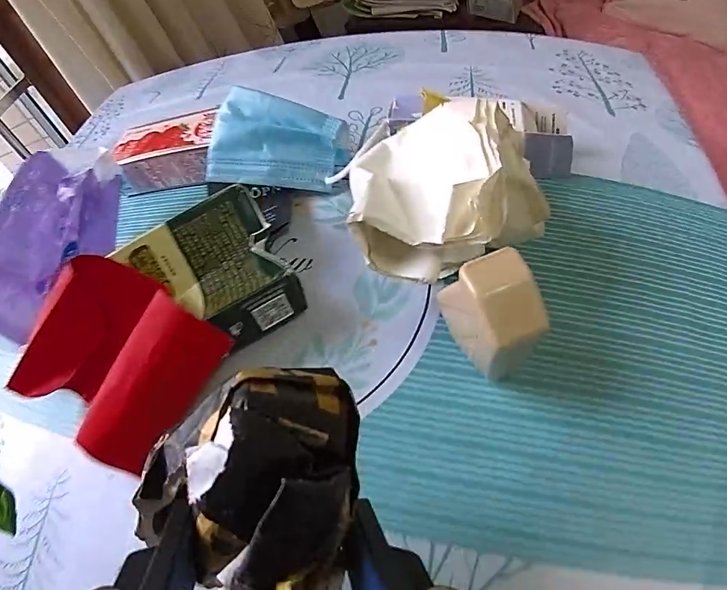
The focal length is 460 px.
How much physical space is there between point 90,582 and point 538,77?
1.597 feet

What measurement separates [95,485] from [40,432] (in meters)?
0.069

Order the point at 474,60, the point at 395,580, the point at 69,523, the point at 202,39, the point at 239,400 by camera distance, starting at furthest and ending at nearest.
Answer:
the point at 202,39, the point at 474,60, the point at 69,523, the point at 239,400, the point at 395,580

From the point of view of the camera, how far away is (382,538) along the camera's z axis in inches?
3.62

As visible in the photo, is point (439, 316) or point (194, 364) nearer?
point (194, 364)

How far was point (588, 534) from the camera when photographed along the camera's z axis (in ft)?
0.501

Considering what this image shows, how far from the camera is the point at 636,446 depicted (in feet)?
0.557

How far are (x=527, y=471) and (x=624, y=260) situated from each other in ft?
0.440

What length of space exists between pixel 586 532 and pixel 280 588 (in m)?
0.135

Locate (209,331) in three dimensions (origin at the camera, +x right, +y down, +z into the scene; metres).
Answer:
(-0.070, 0.015, 0.198)

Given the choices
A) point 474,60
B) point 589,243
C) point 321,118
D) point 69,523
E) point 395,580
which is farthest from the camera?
point 474,60

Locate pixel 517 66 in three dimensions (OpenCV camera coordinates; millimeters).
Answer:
(148, -213, 367)

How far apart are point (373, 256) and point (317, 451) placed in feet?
0.402

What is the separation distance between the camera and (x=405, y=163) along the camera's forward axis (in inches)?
8.35

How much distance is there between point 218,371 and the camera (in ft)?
0.744

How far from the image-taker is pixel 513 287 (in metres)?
0.159

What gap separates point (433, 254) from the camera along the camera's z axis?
0.202 metres

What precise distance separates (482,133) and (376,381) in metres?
0.122

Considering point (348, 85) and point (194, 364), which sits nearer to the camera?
point (194, 364)

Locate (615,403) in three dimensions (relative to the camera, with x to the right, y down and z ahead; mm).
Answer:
(118, 42, 184)

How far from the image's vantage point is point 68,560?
6.82 inches

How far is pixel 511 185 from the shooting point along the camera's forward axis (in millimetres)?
185
